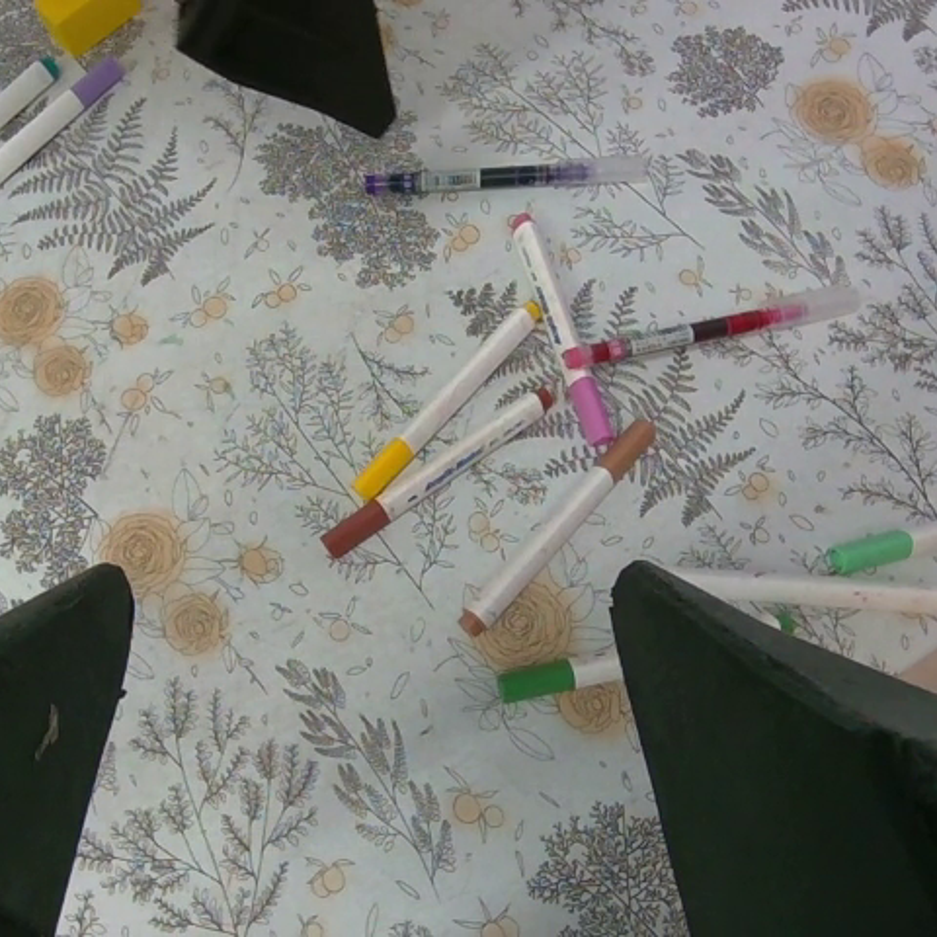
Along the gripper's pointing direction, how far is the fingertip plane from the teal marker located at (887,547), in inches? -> 4.8 inches
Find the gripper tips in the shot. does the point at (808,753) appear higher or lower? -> lower
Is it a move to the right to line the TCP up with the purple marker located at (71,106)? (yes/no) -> no
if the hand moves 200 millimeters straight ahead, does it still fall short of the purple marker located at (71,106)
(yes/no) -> yes
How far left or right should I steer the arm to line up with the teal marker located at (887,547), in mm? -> right 215 millimeters
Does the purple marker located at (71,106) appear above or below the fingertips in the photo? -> above
